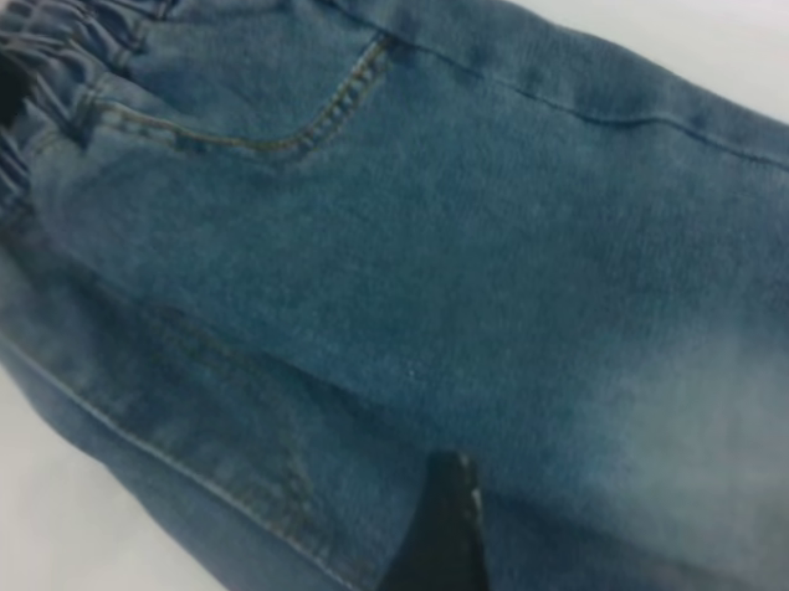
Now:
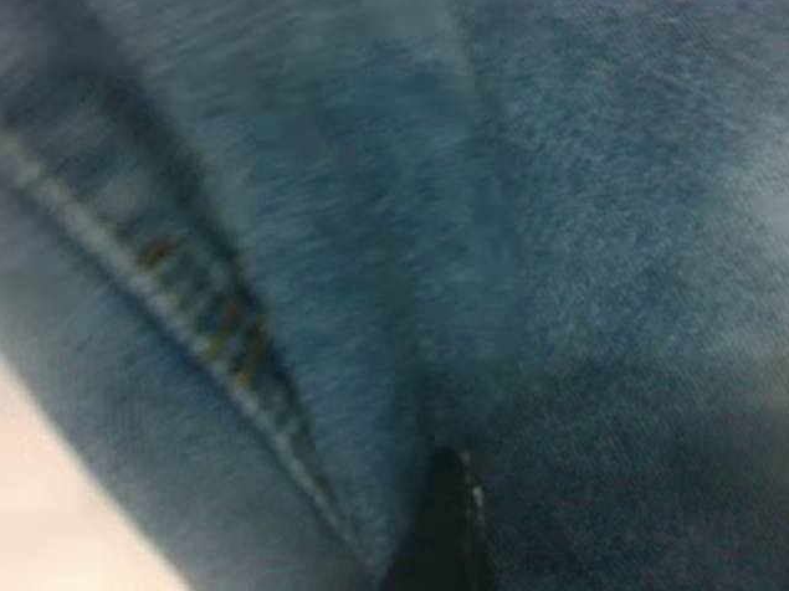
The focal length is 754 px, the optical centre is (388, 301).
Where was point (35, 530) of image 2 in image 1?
out of view
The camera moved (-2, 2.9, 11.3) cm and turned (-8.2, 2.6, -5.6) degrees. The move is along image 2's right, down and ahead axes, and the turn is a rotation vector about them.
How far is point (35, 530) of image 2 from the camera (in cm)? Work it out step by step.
Same point in image 1: out of view, so can't triangulate
Depth ≈ 12.4 cm
